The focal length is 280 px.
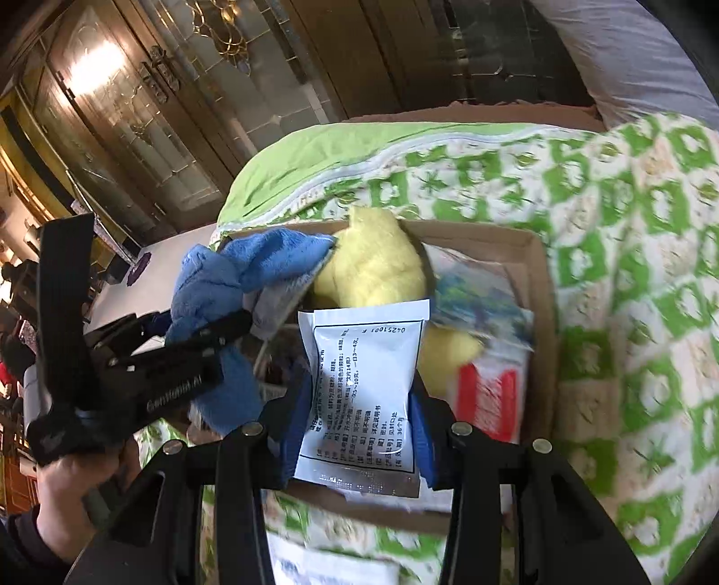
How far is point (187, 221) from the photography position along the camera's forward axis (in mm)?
1515

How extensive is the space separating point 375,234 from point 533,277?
0.117 m

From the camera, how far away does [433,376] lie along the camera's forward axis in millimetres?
138

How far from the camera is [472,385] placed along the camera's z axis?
0.136 m

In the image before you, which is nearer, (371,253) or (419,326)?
(419,326)

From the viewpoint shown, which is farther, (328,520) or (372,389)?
(328,520)

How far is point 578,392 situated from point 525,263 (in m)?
0.104

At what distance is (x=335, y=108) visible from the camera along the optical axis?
0.785m

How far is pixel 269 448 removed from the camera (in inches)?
2.80

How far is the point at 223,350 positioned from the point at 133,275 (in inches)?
90.93

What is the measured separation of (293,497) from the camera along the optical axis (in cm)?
14.8

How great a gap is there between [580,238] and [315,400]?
0.206 meters

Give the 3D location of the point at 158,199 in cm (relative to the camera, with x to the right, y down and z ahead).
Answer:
(-128.2, -68.0, 137.2)

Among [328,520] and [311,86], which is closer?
[328,520]

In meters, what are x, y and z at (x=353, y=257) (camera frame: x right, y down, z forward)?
(-0.002, -0.030, 0.179)

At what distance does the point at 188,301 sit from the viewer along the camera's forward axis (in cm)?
16.5

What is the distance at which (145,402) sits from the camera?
90 millimetres

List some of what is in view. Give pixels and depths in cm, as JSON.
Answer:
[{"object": "box", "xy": [539, 288], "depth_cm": 15.5}, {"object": "white printed sachet", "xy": [364, 396], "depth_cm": 10.8}]
